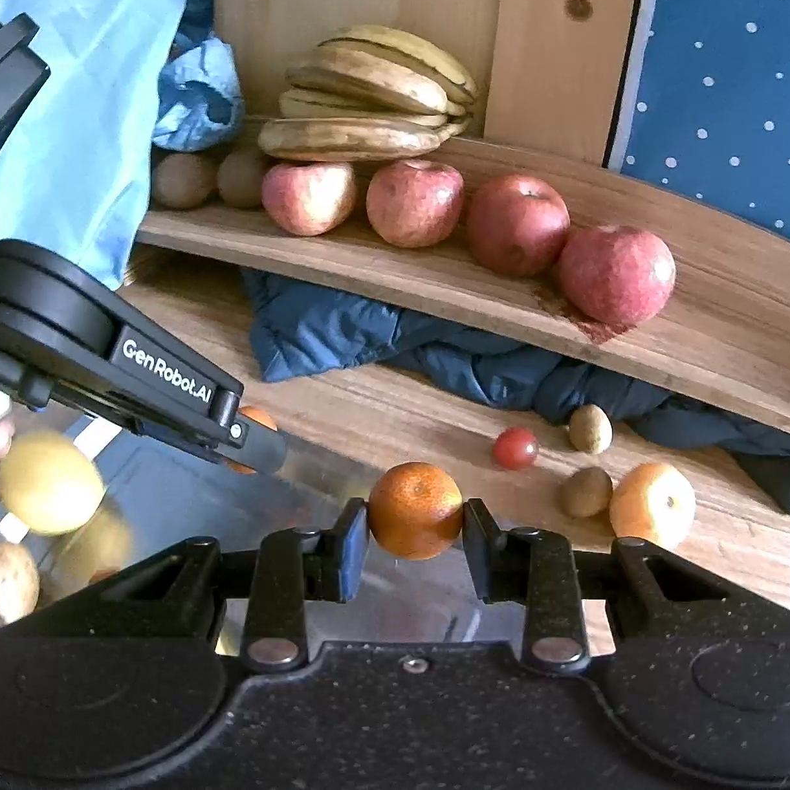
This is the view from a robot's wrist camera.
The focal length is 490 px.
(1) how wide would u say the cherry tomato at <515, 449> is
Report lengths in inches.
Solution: 1.0 inches
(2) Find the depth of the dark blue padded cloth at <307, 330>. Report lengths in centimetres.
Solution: 30.4 centimetres
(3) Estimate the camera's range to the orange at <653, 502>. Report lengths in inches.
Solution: 8.5 inches
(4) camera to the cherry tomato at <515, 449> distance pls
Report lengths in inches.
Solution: 10.4 inches
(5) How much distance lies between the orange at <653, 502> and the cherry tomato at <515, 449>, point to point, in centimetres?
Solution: 8.2 centimetres
